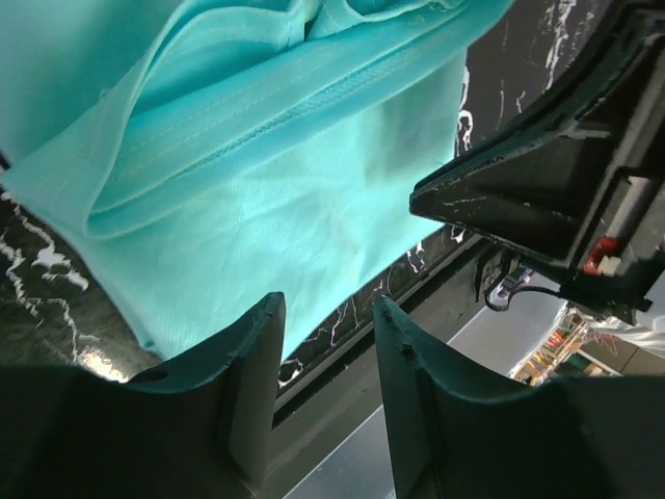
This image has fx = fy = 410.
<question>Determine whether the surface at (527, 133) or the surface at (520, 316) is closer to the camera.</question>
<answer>The surface at (527, 133)</answer>
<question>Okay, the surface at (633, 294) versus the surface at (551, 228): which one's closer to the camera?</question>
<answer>The surface at (551, 228)</answer>
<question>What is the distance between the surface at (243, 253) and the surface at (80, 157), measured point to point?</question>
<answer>86 millimetres</answer>
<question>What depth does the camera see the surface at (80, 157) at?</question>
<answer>121 millimetres</answer>
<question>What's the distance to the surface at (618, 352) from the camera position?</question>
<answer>3922 millimetres</answer>
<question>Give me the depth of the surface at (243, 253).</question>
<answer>195 millimetres</answer>
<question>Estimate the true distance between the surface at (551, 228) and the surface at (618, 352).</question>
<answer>4702 millimetres</answer>
